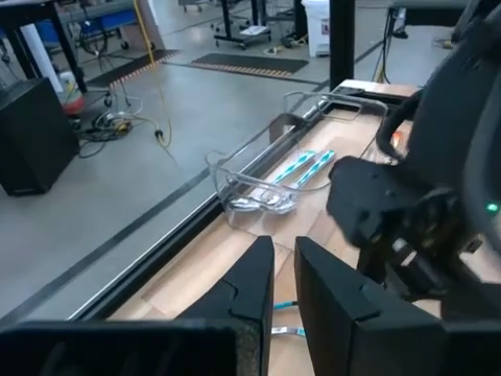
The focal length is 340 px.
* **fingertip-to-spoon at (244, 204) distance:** 36 cm
